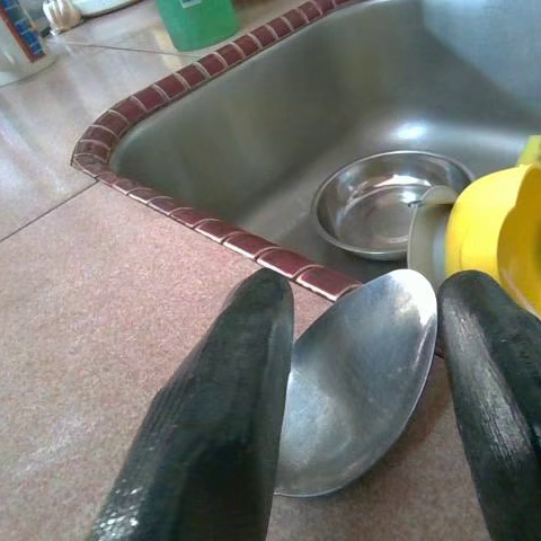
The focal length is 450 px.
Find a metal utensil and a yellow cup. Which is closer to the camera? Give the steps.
Metal utensil: at (362, 360), depth ≈ 11.0 cm
Yellow cup: at (502, 224), depth ≈ 22.6 cm
Compare the depths: 11.0 < 22.6
Answer: metal utensil
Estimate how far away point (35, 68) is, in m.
0.45
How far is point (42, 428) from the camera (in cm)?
12.6
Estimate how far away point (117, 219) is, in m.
0.20
